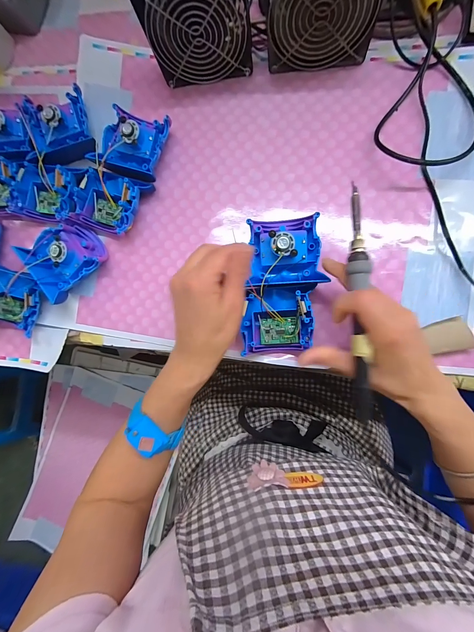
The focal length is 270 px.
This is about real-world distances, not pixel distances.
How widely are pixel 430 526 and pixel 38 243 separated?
52.3 cm

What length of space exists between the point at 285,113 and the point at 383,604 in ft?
1.56

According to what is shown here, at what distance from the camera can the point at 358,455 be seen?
1.381 feet

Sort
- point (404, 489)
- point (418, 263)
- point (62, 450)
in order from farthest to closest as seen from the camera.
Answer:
1. point (62, 450)
2. point (418, 263)
3. point (404, 489)

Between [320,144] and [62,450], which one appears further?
[62,450]

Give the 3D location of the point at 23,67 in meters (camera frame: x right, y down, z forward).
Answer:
(-0.335, -0.390, 0.419)

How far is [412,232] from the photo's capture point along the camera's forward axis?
316mm

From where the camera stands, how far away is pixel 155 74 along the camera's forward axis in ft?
1.26

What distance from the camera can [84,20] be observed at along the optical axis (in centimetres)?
41.3

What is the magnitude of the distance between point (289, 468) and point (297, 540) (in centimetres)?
6.3

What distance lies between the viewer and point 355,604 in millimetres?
158

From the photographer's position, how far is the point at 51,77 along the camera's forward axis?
405mm

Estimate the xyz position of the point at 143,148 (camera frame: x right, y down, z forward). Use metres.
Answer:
(-0.121, -0.218, 0.348)

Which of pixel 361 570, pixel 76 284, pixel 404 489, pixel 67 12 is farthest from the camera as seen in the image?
pixel 67 12

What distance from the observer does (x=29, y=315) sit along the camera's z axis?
14.03 inches

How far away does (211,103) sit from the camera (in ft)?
1.21

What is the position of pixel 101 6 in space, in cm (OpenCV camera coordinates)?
(-21.0, -48.1, 41.6)

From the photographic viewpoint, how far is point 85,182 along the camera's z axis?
34.8 centimetres

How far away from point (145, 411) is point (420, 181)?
403 mm

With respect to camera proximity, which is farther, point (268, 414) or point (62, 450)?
point (62, 450)

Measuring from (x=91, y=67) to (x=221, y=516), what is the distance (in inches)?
22.53

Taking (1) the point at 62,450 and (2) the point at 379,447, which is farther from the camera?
(1) the point at 62,450

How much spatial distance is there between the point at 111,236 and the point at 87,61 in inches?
9.99
